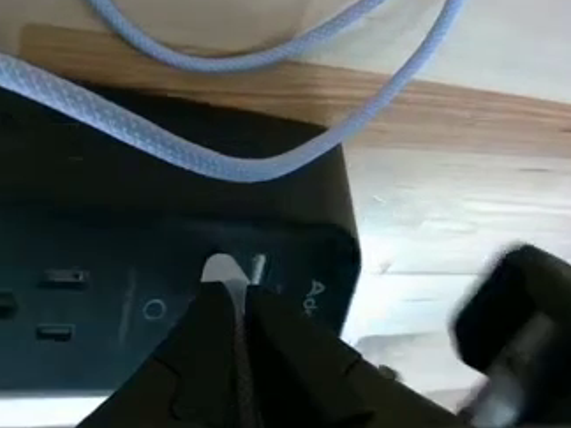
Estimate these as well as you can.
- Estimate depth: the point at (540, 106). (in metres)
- About 0.21 m
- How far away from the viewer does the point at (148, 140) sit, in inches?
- About 5 in
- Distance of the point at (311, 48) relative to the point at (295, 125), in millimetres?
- About 22 mm
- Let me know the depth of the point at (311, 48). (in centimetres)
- About 16 cm
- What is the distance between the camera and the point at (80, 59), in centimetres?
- About 14 cm
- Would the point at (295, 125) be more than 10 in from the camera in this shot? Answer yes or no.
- No
